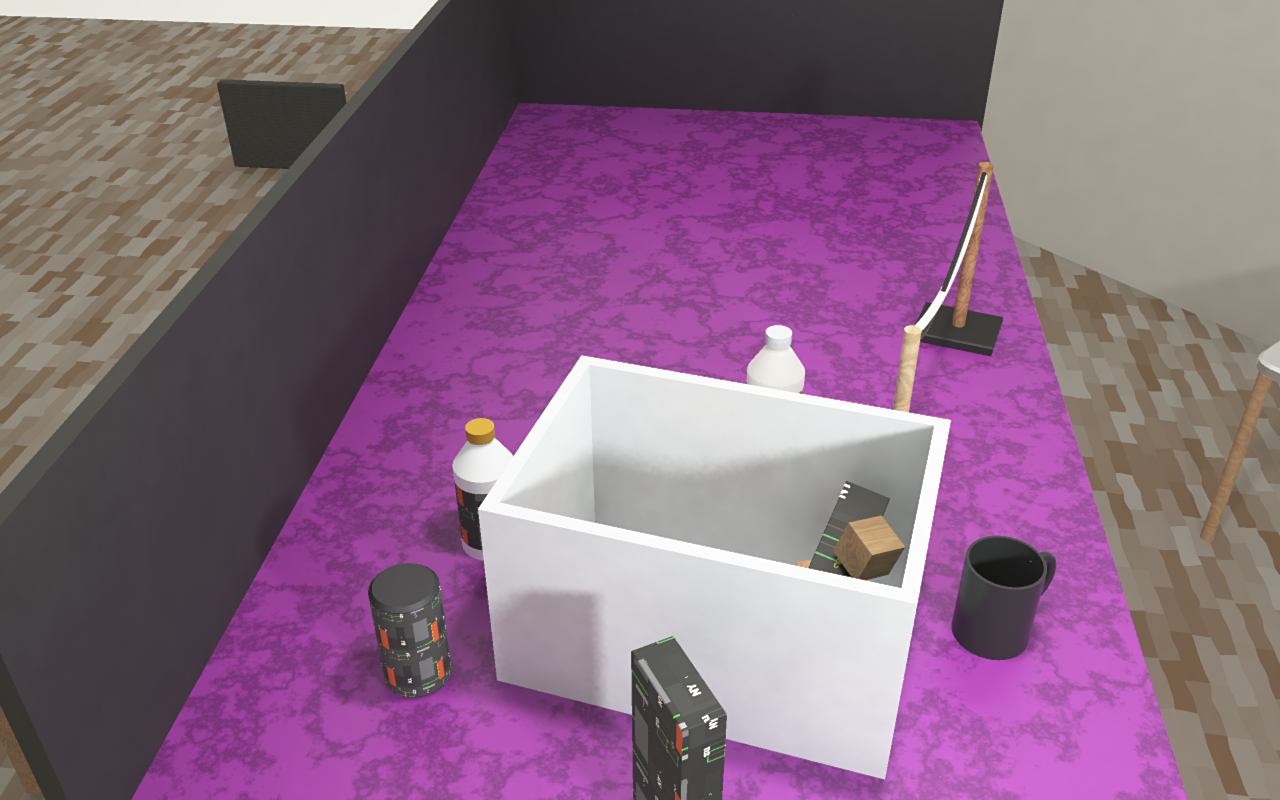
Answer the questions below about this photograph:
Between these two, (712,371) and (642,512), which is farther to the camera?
(712,371)

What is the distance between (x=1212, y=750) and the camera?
2.08m

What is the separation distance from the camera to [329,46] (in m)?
5.28

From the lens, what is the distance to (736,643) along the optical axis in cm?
101.6

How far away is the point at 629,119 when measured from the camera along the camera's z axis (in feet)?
7.70

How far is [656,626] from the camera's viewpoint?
1036 millimetres

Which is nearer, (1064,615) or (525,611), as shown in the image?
(525,611)

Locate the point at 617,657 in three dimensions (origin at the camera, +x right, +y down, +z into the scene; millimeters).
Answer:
(-21, 237, 1075)

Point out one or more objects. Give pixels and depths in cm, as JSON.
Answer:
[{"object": "box", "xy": [674, 727], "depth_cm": 87.9}, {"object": "can", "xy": [410, 629], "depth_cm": 107.6}]

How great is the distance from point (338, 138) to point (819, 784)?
0.93 meters

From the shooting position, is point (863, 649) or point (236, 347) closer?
point (863, 649)

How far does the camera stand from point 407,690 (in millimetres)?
1122

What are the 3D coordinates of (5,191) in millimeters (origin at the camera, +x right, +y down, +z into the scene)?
(-2189, -719, 4033)

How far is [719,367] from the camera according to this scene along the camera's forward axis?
1.60 metres

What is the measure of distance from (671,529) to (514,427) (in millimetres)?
293

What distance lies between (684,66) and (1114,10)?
152.0 cm

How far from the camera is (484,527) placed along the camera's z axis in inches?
40.74

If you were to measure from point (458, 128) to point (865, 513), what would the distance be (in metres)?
1.14
